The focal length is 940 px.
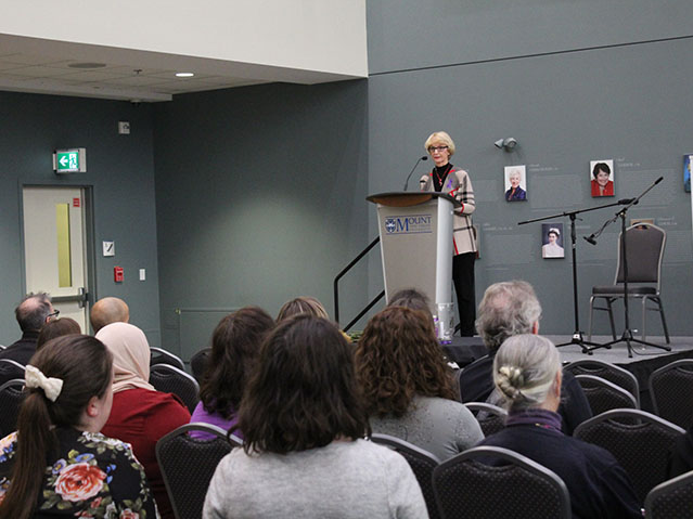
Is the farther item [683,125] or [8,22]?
[683,125]

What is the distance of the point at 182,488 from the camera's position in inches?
120

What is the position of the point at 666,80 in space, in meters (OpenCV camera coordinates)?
(2.93, -1.64, 8.61)

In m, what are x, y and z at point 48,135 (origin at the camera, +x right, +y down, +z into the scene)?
(-3.46, -1.43, 10.92)

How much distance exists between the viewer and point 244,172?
11.1 metres

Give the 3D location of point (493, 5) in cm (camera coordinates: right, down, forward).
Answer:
(148, -254, 940)

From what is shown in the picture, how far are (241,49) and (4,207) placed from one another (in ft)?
11.4

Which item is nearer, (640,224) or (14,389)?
(14,389)

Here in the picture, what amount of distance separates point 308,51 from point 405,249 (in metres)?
3.21

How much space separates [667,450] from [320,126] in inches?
310

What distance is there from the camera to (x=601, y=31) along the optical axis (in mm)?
8888

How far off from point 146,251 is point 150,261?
0.13 meters

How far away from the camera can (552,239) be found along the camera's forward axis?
9171 mm

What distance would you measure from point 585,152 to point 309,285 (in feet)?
11.2

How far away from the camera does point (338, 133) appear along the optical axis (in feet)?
34.2

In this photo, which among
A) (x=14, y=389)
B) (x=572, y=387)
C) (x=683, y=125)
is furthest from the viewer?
(x=683, y=125)

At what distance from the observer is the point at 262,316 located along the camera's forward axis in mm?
3278

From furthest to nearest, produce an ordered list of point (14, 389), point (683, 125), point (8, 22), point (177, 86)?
point (177, 86)
point (683, 125)
point (8, 22)
point (14, 389)

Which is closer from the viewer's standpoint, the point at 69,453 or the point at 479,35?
the point at 69,453

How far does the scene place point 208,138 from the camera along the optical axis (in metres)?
11.4

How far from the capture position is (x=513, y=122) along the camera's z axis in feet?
30.7

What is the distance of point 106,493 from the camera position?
7.50ft

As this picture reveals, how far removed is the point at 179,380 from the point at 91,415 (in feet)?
8.30
